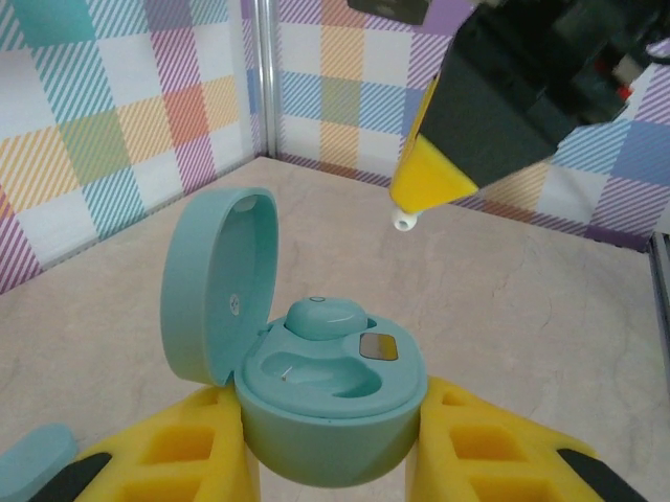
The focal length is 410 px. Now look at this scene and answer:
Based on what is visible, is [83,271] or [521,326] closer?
[521,326]

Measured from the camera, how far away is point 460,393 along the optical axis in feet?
0.260

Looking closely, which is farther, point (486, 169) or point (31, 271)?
point (31, 271)

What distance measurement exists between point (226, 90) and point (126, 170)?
261 mm

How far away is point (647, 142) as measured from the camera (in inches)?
23.60

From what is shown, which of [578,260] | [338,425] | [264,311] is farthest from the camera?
[578,260]

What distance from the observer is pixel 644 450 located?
34.9 cm

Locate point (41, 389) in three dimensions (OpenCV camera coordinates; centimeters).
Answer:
(-27.4, 13.1, 38.8)

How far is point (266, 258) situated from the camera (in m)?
0.112

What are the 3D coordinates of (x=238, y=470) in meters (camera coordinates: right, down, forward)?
(-0.014, 0.033, 0.062)

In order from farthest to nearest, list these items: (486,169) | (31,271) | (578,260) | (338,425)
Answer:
(578,260) > (31,271) > (486,169) > (338,425)

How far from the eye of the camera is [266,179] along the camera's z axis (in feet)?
2.564

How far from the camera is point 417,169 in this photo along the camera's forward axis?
18.1 cm

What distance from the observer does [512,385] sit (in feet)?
1.319

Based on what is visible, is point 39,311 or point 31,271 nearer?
point 39,311

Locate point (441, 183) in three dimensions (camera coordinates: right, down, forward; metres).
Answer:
(0.049, -0.030, 0.178)

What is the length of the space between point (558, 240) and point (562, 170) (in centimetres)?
12.9

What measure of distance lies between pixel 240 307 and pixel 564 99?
0.488ft

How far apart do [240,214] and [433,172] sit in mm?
109

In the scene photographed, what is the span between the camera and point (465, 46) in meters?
0.162

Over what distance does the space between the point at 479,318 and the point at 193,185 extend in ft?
1.802

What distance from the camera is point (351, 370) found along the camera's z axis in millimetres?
85

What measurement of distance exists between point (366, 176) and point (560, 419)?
1.956 ft
